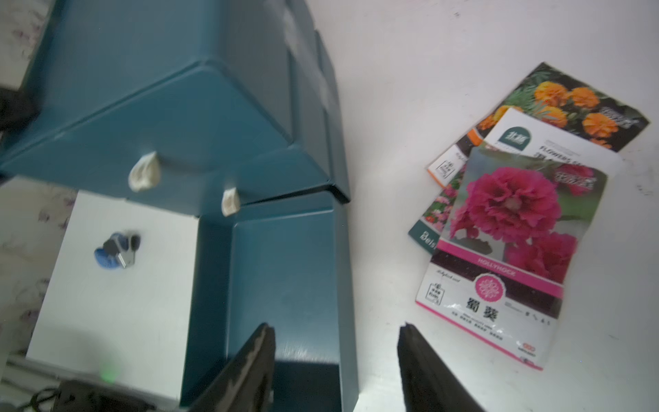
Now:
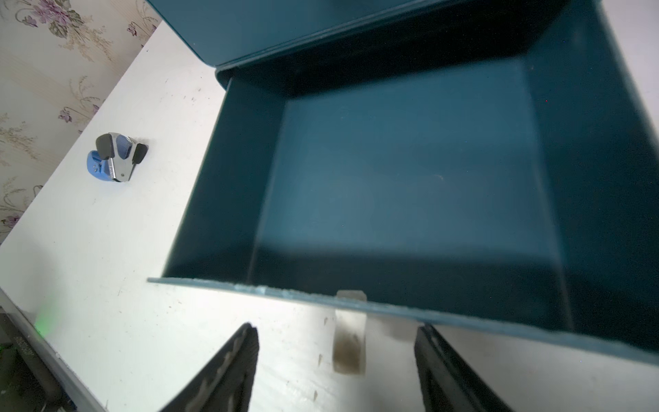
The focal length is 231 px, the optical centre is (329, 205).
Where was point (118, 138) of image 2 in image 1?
[119, 237]
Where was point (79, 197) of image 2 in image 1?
[93, 284]
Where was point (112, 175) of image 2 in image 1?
[123, 265]
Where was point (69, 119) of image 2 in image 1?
[47, 218]
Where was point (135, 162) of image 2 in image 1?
[134, 250]
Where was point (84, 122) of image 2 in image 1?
[62, 217]
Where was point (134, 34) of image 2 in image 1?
hidden
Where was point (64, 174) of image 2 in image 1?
[68, 268]
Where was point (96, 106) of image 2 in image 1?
[68, 200]
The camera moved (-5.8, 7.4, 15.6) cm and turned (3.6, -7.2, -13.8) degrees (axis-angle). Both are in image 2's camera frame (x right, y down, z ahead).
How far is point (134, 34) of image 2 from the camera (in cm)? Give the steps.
Same point in image 1: hidden, so can't triangulate
Estimated depth ≈ 51.2 cm
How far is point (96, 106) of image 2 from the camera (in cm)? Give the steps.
Same point in image 1: (68, 200)
Lens distortion: small, but non-square pixels can throw off triangulation
Estimated depth ≈ 47.4 cm
